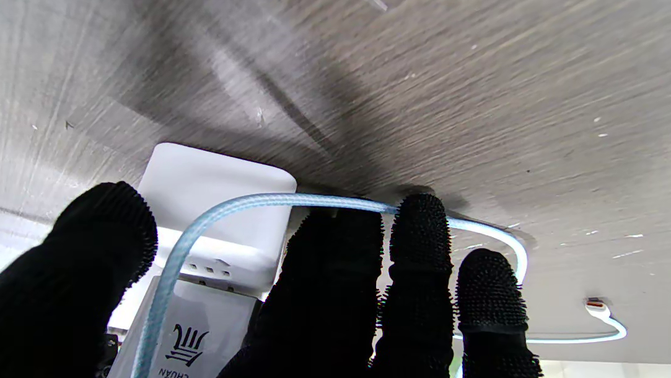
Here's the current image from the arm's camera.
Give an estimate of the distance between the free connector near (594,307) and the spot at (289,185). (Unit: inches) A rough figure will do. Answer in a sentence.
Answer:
The estimated distance from the spot at (289,185) to the free connector near (594,307) is 8 in.
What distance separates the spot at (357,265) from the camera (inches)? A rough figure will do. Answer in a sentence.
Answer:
Looking through the camera, the spot at (357,265) is about 4 in away.
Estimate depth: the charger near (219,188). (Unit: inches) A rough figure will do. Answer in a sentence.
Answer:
Along the camera's viewing axis, the charger near (219,188) is 4 in out.
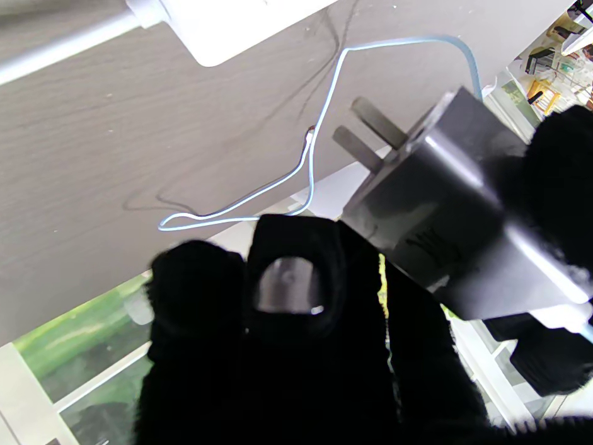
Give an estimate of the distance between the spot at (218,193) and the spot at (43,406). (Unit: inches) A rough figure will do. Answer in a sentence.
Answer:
The estimated distance from the spot at (43,406) to the spot at (218,193) is 13 in.
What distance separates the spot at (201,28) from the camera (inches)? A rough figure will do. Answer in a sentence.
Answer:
Looking through the camera, the spot at (201,28) is about 5 in away.
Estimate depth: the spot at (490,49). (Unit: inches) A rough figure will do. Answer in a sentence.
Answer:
Along the camera's viewing axis, the spot at (490,49) is 21 in out.
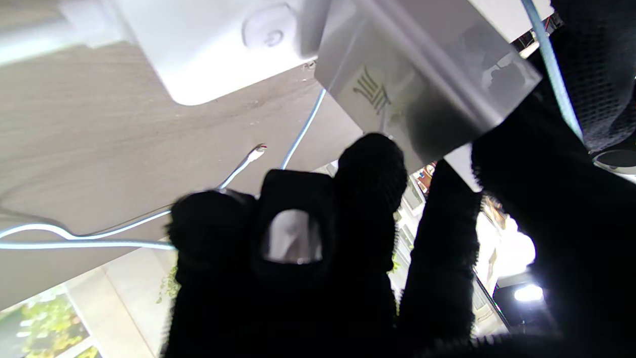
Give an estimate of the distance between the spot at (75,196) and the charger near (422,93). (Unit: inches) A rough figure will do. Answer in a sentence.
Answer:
The estimated distance from the charger near (422,93) to the spot at (75,196) is 8 in.
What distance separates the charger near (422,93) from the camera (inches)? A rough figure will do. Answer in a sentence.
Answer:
Looking through the camera, the charger near (422,93) is about 3 in away.
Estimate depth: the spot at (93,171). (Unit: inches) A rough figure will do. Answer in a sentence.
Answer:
Along the camera's viewing axis, the spot at (93,171) is 6 in out.
